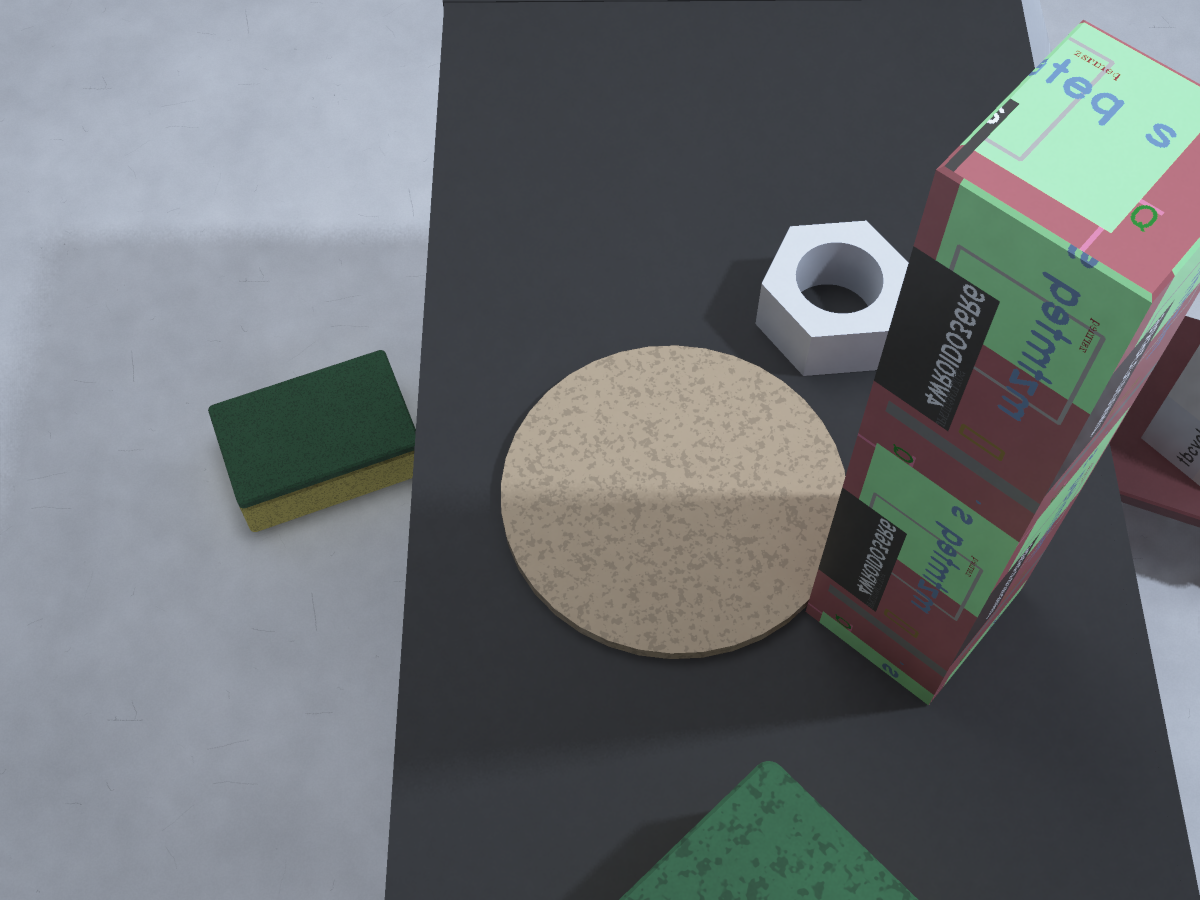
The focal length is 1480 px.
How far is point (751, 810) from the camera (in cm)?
32.9
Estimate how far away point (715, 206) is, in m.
0.456
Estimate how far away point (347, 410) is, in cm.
70.2
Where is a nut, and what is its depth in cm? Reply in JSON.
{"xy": [838, 265], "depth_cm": 43.3}
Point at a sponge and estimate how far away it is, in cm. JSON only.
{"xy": [315, 440], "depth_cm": 69.4}
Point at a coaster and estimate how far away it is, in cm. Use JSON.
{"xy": [671, 501], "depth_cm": 40.1}
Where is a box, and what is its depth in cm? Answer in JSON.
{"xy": [1014, 350], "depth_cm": 25.2}
